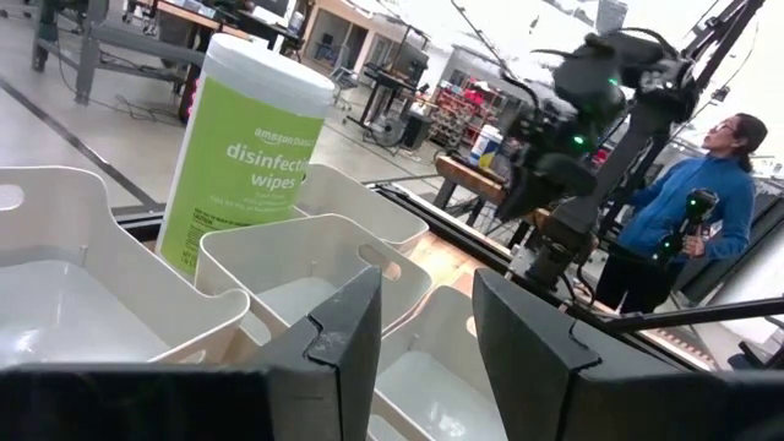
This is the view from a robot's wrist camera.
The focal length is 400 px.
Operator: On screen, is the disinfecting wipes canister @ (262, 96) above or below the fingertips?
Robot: above
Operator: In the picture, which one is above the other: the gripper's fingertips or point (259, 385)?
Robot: the gripper's fingertips
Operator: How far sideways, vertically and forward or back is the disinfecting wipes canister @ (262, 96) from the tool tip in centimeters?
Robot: 11.0 centimetres to the left, 4.4 centimetres up, 21.4 centimetres forward
